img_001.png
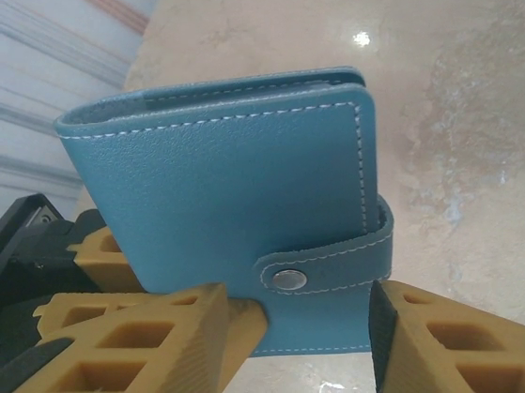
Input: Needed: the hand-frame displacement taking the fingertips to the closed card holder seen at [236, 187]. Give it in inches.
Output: left: 0.6, up: 1.0 and forward: 0.4
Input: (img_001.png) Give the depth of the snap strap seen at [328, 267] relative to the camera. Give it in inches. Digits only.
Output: 4.2
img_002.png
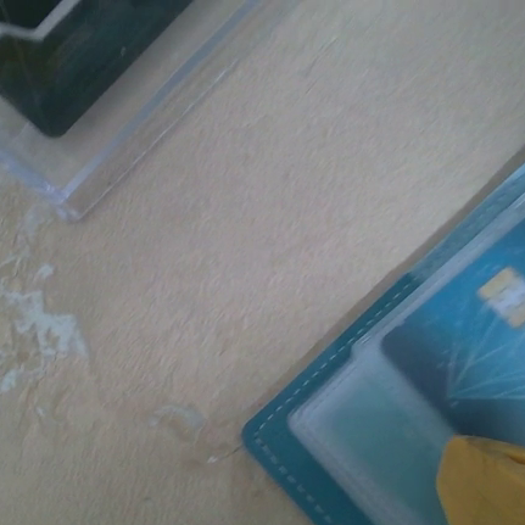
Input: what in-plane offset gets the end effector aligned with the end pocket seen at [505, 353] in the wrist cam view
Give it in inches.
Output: right: 2.6 and up: 0.6
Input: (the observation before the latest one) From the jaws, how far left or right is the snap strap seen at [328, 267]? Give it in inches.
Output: right: 0.3
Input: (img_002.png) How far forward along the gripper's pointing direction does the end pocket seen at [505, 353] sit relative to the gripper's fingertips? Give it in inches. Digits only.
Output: 0.7
